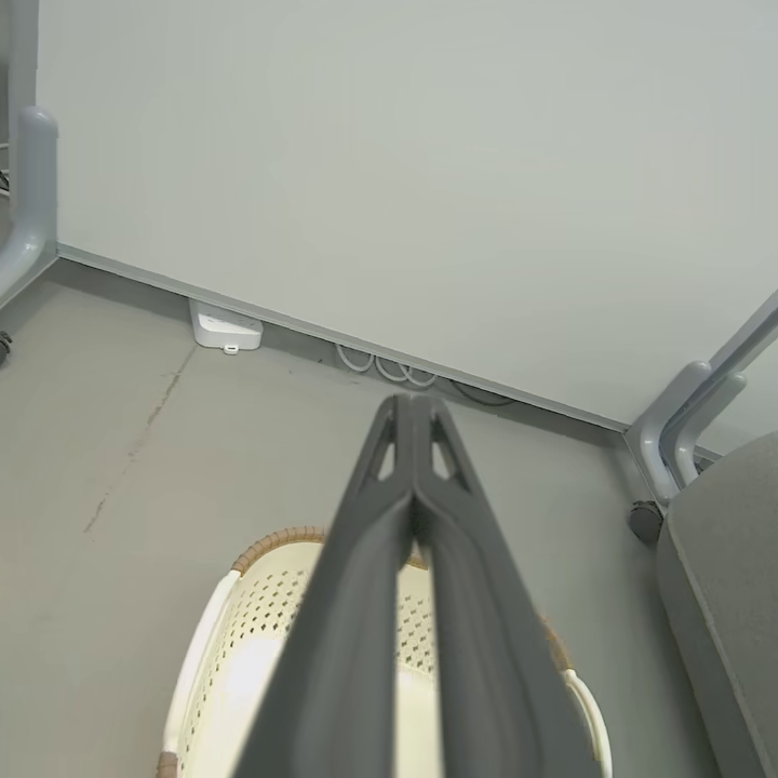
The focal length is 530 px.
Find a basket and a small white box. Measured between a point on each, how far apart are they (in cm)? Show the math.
Basket: pixel (228, 700), depth ≈ 44.4 cm
Small white box: pixel (228, 331), depth ≈ 76.0 cm
Offset in the image plane ≈ 35.9 cm
Depth offset = 76.0 - 44.4 = 31.6 cm
Total distance = √(offset in the image plane² + depth offset²) = √(35.9² + 31.6²) = 47.8 cm
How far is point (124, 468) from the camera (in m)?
0.571
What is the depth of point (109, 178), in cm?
62.3
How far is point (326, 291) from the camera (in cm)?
73.2
